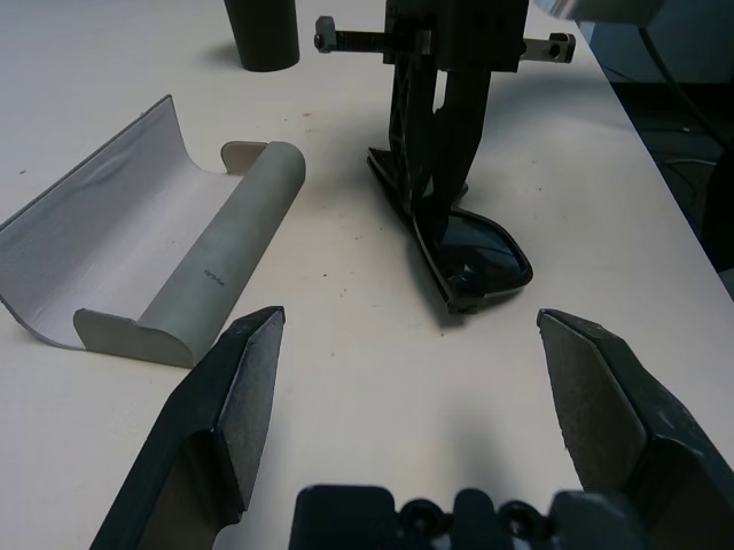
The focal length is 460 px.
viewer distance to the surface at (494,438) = 15.6 cm
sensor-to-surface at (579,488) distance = 14.1 cm
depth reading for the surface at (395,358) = 18.2 cm
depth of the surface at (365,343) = 18.9 cm
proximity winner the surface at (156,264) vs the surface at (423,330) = the surface at (423,330)
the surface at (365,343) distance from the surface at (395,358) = 1.5 cm
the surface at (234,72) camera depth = 43.4 cm
